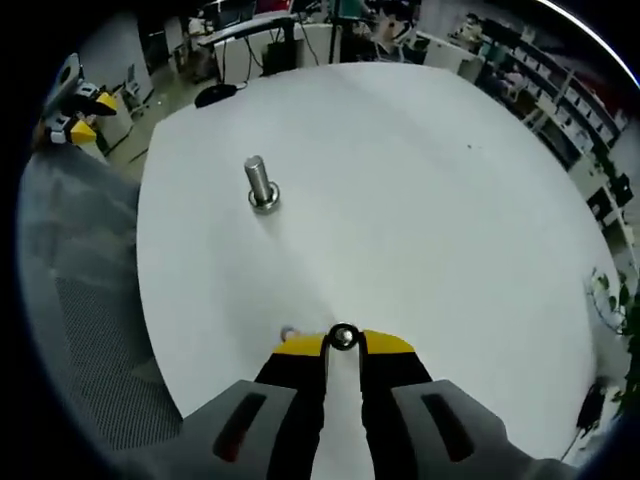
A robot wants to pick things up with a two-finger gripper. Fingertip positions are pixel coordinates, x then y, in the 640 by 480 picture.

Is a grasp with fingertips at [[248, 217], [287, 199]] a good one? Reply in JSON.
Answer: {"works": false, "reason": "misses"}

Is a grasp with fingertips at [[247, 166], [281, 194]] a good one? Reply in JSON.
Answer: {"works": true}

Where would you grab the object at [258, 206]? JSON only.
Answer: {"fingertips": [[241, 190], [278, 176]]}

